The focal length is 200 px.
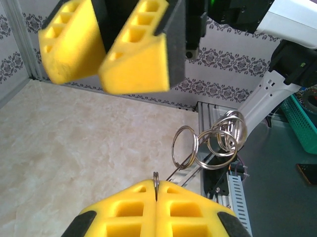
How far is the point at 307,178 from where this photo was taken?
62.3 centimetres

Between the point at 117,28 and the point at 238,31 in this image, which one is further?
the point at 238,31

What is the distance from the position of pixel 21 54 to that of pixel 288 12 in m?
0.891

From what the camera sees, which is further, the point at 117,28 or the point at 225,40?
the point at 225,40

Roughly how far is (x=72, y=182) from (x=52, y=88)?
441 millimetres

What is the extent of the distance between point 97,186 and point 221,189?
0.349 meters

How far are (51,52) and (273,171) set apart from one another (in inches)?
28.47

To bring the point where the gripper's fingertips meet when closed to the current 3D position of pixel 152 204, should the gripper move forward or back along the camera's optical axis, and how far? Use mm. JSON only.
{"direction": "back", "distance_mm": 25}

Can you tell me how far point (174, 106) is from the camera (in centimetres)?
86.6

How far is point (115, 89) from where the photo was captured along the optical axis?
0.345 feet

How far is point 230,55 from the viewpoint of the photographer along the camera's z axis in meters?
0.692

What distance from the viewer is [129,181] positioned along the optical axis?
0.547 metres

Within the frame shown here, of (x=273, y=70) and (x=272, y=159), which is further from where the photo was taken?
(x=272, y=159)

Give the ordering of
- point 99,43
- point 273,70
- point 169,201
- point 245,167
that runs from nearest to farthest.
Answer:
point 169,201
point 99,43
point 273,70
point 245,167

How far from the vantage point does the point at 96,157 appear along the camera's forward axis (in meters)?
0.588

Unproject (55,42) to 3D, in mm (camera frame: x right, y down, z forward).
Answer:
(-60, -46, 115)

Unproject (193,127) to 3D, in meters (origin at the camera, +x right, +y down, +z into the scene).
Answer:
(0.142, 0.026, 0.735)

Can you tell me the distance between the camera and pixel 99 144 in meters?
0.623

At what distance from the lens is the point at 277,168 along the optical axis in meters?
0.649

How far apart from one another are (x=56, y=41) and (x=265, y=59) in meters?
0.745

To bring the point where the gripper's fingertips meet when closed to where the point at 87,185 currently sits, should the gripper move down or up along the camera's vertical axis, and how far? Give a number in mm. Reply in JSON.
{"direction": "down", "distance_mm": 143}

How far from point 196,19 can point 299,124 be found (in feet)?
2.602

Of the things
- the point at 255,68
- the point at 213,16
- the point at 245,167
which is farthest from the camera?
the point at 255,68

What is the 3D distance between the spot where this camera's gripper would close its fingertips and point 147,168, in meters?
0.504

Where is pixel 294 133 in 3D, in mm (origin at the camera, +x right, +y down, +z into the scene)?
(568, 53, 786)

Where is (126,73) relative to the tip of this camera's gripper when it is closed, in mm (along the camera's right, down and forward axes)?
(-16, -59, 8)

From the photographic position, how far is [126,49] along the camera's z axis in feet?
0.331
